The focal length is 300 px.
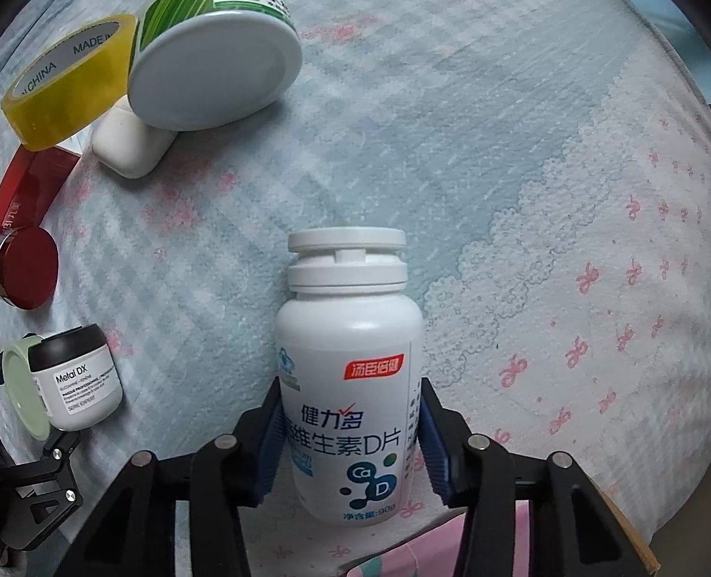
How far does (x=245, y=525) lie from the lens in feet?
0.39

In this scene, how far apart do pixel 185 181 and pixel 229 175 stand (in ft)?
0.07

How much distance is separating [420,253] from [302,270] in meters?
0.05

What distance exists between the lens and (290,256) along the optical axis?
0.348 ft

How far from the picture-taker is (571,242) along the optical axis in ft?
0.34

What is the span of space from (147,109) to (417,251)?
0.364ft

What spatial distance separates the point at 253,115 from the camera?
0.10m

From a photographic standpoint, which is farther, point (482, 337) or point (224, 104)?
point (482, 337)

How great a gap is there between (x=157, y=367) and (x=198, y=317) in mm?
37

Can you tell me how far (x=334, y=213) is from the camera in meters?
0.10

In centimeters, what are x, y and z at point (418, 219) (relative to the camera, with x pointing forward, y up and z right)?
(10.4, 2.6, 2.3)

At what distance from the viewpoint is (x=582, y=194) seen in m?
0.10

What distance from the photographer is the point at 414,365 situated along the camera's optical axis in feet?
0.27

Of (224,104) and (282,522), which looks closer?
(224,104)

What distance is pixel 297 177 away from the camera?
10.4cm

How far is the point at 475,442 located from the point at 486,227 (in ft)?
0.25

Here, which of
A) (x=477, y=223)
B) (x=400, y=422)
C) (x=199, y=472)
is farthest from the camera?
(x=477, y=223)

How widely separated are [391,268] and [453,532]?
153 mm

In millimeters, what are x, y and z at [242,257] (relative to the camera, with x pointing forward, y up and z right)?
(107, 13, -44)

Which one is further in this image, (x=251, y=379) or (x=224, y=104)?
(x=251, y=379)

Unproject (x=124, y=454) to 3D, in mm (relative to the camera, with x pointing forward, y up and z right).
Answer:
(115, -99, -143)

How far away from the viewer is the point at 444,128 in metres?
0.10

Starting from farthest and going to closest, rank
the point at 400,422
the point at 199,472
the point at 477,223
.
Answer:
the point at 477,223 > the point at 400,422 > the point at 199,472
